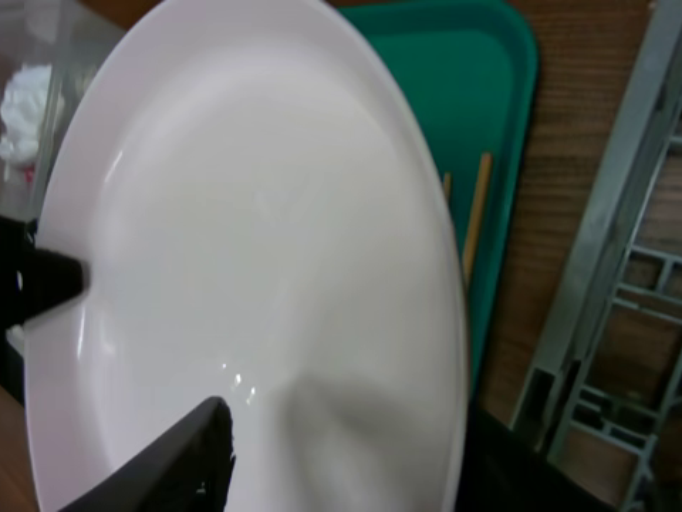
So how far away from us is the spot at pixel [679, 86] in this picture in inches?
6.9in
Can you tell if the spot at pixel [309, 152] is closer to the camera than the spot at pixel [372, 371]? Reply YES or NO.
NO
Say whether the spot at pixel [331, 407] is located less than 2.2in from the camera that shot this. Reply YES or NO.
NO
